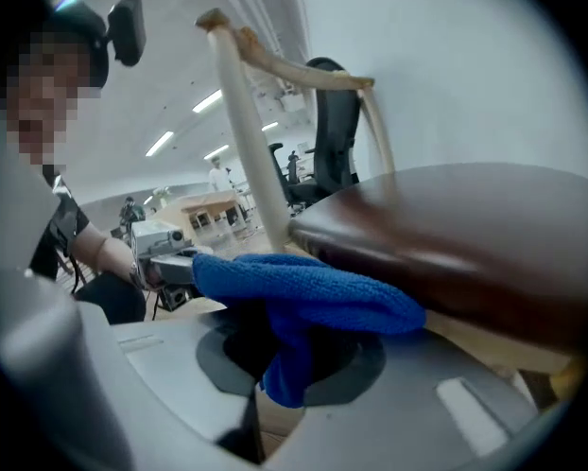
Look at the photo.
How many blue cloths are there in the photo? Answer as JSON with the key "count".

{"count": 1}

What distance is the spot at pixel column 311, row 319 from the camera at in inches? A rough figure will do.

3

Looking at this photo, is the leg at column 249, row 154 or the cloth at column 305, row 290 farther from where the picture was taken?

leg

So how far is the leg at column 249, row 154 from the cloth at column 305, row 290 in inches? A rough figure will do.

4

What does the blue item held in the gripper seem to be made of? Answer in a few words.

Soft terry or microfiber fabric

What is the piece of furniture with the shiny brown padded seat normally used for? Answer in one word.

Sitting

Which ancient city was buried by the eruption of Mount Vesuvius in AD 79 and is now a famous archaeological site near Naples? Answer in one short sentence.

The city was Pompeii.

